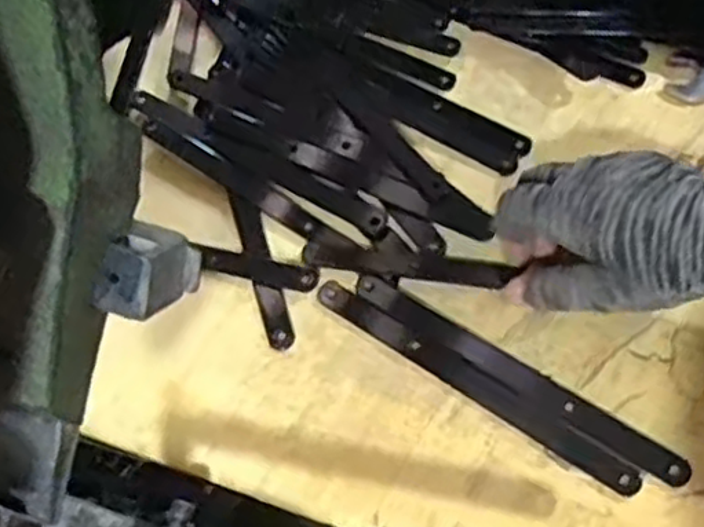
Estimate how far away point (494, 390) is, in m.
0.460
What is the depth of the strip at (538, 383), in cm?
46.1
